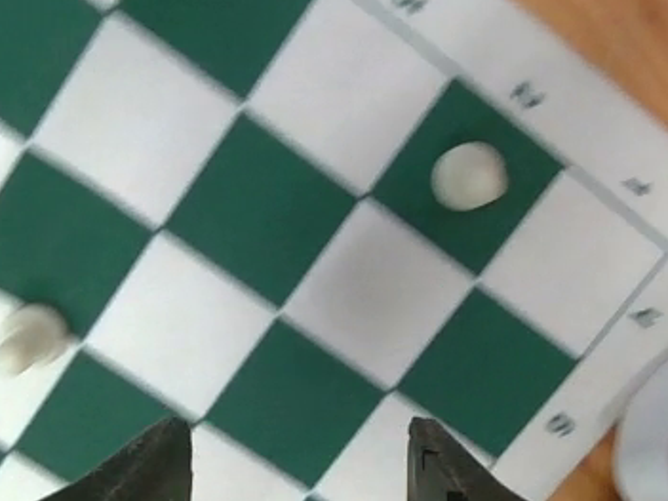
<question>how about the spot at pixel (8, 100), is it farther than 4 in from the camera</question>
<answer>Yes</answer>
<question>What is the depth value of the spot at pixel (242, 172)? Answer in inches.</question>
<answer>8.1</answer>
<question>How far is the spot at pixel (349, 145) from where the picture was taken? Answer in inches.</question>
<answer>8.1</answer>
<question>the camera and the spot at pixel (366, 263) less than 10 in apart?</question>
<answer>Yes</answer>
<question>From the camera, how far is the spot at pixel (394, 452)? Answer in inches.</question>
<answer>8.8</answer>
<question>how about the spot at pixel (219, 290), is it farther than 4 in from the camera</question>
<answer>Yes</answer>
